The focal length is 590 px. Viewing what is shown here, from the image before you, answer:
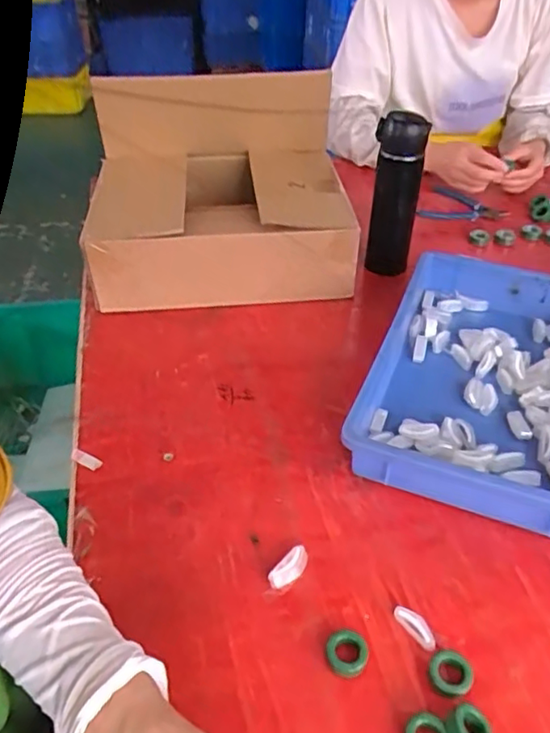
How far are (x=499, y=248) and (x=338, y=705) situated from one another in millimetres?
714

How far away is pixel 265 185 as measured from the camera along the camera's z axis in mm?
845

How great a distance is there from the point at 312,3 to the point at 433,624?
236.5 centimetres

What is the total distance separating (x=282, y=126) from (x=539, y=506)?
0.65 meters

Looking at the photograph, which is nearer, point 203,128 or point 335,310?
point 335,310

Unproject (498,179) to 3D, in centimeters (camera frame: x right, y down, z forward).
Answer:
(37.6, -31.4, 99.6)

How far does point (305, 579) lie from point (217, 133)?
669 millimetres

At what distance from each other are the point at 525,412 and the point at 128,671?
1.546 feet

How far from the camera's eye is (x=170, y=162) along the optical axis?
0.85 m

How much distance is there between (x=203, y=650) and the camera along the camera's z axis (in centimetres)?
45.3

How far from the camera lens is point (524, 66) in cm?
110.6

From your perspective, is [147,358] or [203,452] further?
[147,358]

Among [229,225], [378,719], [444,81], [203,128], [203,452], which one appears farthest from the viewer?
[444,81]

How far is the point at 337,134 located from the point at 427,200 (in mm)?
216

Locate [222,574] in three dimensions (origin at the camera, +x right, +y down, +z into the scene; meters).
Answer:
(-0.044, 0.175, 0.499)

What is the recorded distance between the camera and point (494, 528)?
53.9 cm

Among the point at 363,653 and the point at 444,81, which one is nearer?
the point at 363,653

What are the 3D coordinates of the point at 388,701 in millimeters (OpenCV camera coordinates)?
(82, 241, 427)

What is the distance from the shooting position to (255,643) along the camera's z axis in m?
0.45

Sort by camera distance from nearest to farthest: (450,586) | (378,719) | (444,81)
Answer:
1. (378,719)
2. (450,586)
3. (444,81)

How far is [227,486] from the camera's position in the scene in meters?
0.57

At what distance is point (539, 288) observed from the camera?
0.75m

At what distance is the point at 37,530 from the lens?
430 millimetres
